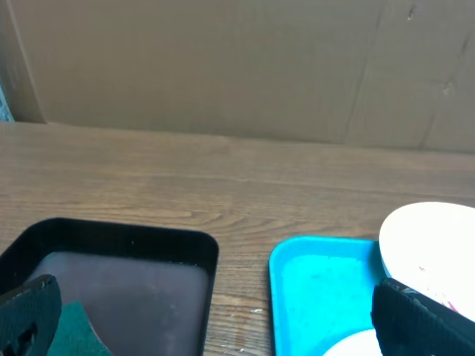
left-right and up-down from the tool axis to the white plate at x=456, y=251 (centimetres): 25.0 right, then 14.2 down
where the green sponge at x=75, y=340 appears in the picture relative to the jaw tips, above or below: below
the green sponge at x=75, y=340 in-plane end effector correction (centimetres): 9.8 left, then 12.8 down
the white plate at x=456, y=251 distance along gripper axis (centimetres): 19.4
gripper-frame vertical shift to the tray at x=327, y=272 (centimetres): 15.3 down
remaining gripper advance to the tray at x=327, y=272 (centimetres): 17.6
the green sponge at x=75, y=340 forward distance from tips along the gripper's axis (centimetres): 8.0
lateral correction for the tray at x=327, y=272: right
